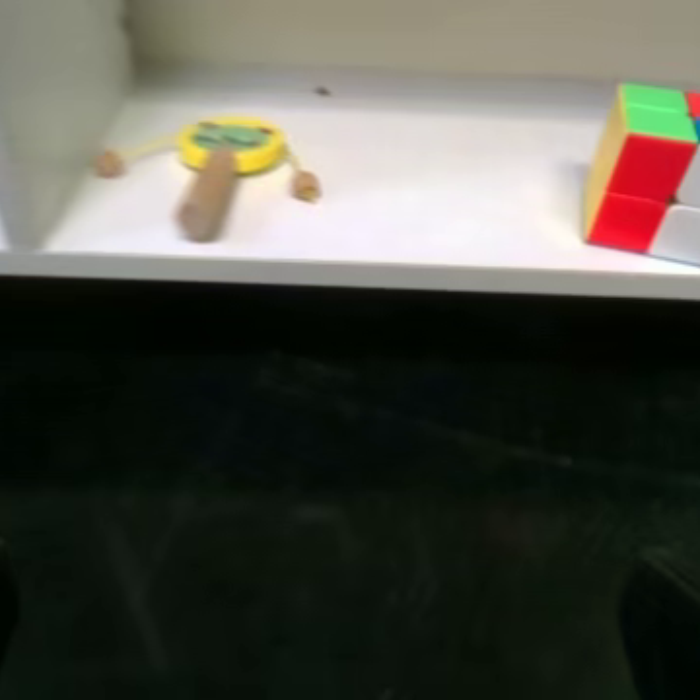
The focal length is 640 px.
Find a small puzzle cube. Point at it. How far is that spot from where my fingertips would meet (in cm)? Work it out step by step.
Where the fingertips would meet: at (321, 552), depth ≈ 9.9 cm
Small puzzle cube: at (683, 156), depth ≈ 23.1 cm
Ahead = object depth - fingertip depth = 23.1 - 9.9 = 13.2 cm
Right of the fingertips ≈ 13.3 cm
Down from the fingertips ≈ -10.3 cm
Total distance = √(ahead² + right² + down²) = √(13.2² + 13.3² + (-10.3)²) = 21.4 cm
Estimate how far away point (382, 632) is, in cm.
23.8
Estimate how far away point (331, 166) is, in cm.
30.8
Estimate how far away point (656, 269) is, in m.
0.256
